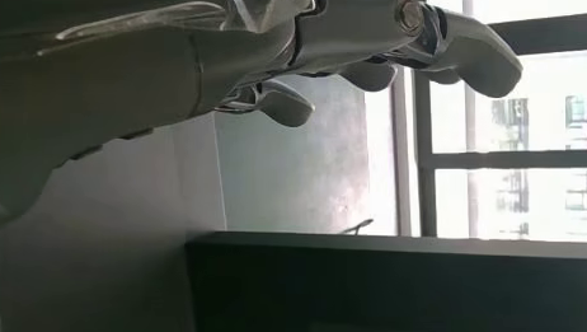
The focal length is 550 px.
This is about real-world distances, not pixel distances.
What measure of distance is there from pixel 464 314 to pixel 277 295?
0.353 feet

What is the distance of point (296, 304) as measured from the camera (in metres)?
0.303

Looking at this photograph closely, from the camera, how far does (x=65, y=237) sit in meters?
0.269

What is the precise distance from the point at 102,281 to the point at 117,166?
0.059 m

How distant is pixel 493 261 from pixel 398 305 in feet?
0.183

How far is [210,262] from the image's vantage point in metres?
0.334

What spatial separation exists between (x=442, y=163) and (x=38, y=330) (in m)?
2.128

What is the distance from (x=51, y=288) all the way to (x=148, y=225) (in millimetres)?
69

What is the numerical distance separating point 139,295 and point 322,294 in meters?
0.100

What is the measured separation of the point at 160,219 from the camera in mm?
328

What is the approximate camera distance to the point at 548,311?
23.0 centimetres

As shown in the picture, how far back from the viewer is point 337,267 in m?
0.287

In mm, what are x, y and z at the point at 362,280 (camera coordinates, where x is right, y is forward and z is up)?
(36, 279, -59)

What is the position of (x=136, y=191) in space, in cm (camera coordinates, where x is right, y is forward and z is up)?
(-8.3, 31.3, -1.5)

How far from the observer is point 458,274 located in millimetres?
252

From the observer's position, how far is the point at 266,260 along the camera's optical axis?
0.312 m

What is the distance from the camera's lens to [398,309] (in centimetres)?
27.0

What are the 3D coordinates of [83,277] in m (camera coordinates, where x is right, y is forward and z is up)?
(-0.099, 0.277, -0.054)
